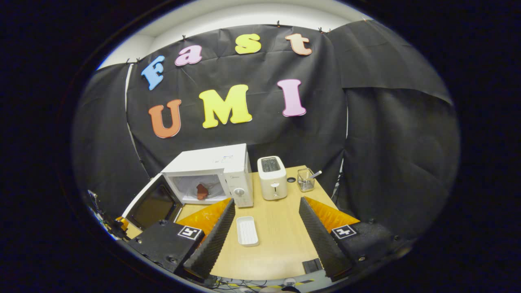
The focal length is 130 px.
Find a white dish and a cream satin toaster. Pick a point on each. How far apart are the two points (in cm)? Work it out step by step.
White dish: pixel (246, 232), depth ≈ 40.0 cm
Cream satin toaster: pixel (270, 167), depth ≈ 62.7 cm
Difference across the image ≈ 28.0 cm
Depth difference = 62.7 - 40.0 = 22.7 cm
Distance = √(difference across the image² + depth difference²) = √(28.0² + 22.7²) = 36.0 cm
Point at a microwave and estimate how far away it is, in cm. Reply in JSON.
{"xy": [214, 167], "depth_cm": 49.5}
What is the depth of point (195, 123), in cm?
83.8
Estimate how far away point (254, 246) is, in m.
0.345
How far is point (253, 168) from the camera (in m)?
0.966
